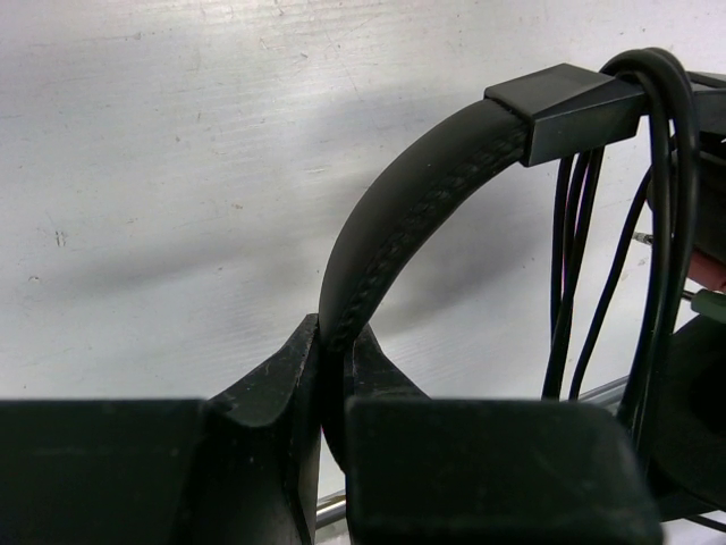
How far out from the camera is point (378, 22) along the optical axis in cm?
17.3

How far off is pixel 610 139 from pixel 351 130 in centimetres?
11.4

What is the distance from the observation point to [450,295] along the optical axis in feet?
0.82

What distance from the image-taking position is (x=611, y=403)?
1.160ft

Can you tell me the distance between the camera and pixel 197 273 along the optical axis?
0.19 m

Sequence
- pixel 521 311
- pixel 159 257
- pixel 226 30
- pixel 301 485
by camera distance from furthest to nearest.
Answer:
pixel 521 311, pixel 159 257, pixel 226 30, pixel 301 485

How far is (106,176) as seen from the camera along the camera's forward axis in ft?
0.54

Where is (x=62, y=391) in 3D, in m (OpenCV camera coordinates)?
(-0.128, 0.050, 0.194)

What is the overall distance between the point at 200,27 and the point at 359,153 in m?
0.08

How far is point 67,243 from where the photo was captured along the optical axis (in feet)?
0.55

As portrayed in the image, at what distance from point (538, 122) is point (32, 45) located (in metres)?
0.15

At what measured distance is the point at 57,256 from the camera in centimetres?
16.9

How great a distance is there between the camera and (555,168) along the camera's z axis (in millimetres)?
236

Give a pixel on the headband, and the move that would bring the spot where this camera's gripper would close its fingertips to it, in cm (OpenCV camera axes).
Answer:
(420, 193), offset (1.9, -3.5, -5.4)

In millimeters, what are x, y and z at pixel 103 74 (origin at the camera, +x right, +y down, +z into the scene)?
(-85, -69, 150)

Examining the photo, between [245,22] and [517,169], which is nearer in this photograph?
[245,22]

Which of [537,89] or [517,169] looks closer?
[537,89]

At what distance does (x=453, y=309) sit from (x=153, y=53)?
0.617 ft
